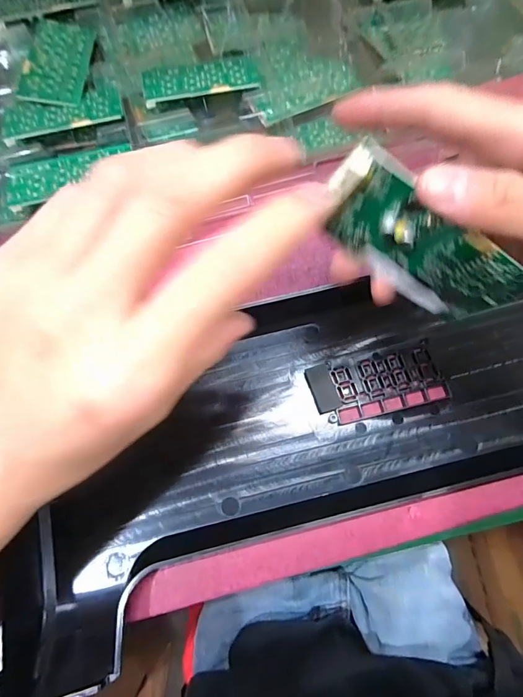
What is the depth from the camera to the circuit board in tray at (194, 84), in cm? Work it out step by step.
Edge pixels: (142, 90), (257, 69)
True size parallel to the image plane ≈ 9.7 cm
Size in the image = √((257 - 142)² + (90 - 69)²) = 117 px
Focal length ≈ 400 px
Distance from the camera = focal length × true size / size in the image = 400 × 9.7 / 117 = 33.2 cm
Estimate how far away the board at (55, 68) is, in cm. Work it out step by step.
Edge pixels: (65, 22), (47, 104)
True size parallel to the image plane ≈ 7.1 cm
Size in the image = √((65 - 47)² + (104 - 22)²) = 84 px
Distance from the camera = focal length × true size / size in the image = 400 × 7.1 / 84 = 33.8 cm
